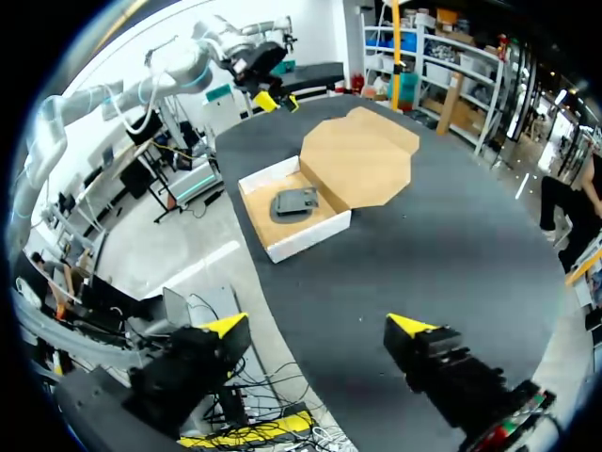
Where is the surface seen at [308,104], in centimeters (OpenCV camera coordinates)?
(-3.0, -62.2, 73.9)

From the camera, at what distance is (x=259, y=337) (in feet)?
3.014

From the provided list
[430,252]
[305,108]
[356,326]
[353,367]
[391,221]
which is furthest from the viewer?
[305,108]

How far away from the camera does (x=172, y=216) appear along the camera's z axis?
5.224 feet

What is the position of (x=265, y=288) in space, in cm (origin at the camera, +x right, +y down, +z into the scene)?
(-7.7, 7.4, 29.7)

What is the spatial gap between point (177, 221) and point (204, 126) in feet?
5.766

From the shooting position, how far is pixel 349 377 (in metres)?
0.214

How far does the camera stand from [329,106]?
2.279 ft

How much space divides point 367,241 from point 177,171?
1902 mm

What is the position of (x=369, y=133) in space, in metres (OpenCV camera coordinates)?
(0.105, -0.208, 0.329)

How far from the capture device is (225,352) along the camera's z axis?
0.238 feet

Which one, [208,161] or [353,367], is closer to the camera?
[353,367]

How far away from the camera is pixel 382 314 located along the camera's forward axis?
10.07 inches

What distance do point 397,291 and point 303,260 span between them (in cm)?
15.6

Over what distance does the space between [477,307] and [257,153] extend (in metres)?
0.641

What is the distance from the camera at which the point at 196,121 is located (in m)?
2.132

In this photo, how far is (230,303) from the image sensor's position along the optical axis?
0.966m

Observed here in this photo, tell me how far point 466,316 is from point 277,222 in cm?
36.9

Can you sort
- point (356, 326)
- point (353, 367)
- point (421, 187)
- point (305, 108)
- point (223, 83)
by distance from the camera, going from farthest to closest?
point (223, 83), point (305, 108), point (421, 187), point (356, 326), point (353, 367)

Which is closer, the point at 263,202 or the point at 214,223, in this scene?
the point at 263,202

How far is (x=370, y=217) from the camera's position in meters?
0.349

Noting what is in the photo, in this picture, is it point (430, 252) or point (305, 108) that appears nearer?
point (430, 252)

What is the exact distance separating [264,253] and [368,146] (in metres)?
0.269
